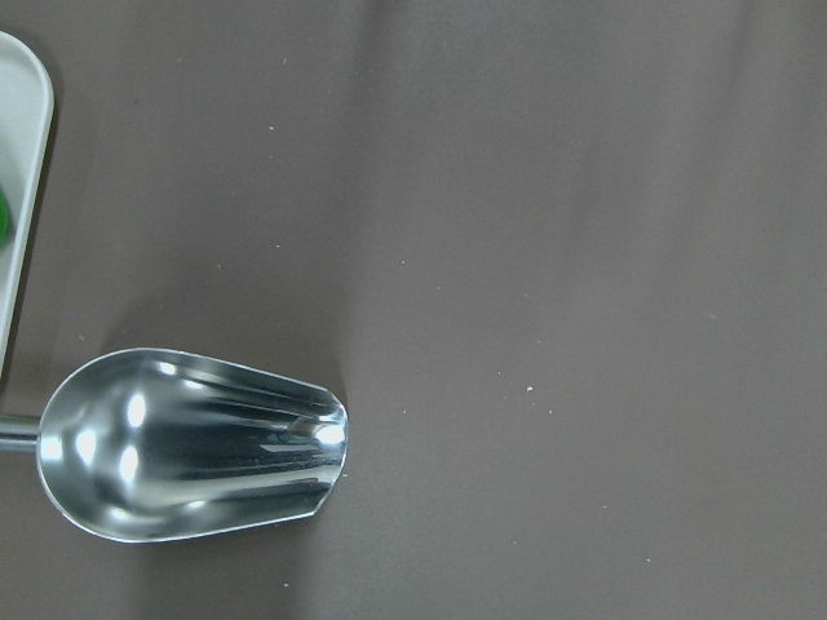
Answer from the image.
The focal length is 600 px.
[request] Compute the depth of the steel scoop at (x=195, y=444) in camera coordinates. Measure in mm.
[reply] Around 309 mm.
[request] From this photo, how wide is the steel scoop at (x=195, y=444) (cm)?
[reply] Approximately 9.7 cm.
